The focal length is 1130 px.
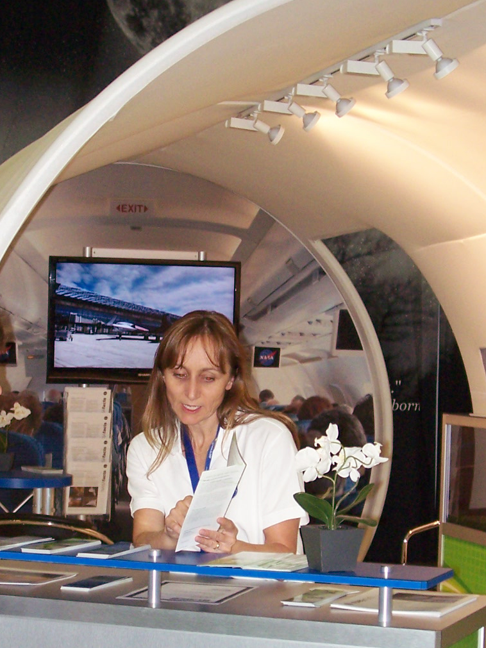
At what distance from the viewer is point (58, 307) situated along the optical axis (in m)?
7.82

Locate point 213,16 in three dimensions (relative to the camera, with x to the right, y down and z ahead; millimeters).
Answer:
(-76, -773, 2972)

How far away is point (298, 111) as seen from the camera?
5.04m

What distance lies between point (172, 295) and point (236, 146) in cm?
161

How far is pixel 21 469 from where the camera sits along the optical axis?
7034 mm

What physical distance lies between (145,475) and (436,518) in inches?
200

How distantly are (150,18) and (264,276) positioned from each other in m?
3.00

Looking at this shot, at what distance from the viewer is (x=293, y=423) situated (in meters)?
7.54

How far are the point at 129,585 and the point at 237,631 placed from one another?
1.38ft

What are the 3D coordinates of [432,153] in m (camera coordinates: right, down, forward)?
(0.93, -0.83, 5.72)

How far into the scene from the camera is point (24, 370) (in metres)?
7.84

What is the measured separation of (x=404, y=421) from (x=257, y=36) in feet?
16.2

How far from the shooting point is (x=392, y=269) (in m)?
7.63

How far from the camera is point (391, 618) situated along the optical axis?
2198 mm

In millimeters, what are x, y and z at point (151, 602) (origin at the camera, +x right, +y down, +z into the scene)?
(-193, 589, 2346)

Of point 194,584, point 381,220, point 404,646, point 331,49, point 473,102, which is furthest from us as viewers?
point 381,220

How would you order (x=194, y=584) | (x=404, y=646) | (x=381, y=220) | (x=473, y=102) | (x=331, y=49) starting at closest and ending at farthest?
(x=404, y=646) < (x=194, y=584) < (x=331, y=49) < (x=473, y=102) < (x=381, y=220)

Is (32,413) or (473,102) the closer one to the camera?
(473,102)

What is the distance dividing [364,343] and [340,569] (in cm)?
558

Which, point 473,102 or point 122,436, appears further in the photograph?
point 122,436

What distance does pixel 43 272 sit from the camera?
7.88 meters

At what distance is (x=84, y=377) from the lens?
7.81 m

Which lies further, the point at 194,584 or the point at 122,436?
the point at 122,436
